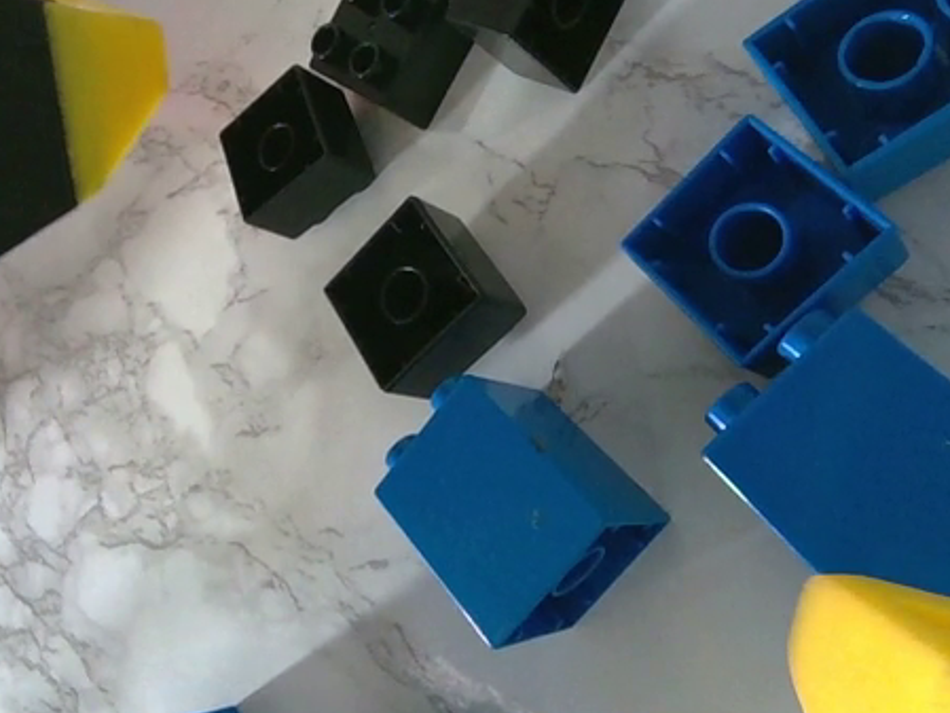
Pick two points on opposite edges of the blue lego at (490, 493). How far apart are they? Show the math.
Actual span ≈ 4.9 cm
Edge pixels: (423, 427), (597, 597)
Apparent span = √((597 - 423)² + (597 - 427)²) = 243 px
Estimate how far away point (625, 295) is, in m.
0.17
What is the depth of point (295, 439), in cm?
22.4
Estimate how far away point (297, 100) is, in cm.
21.7
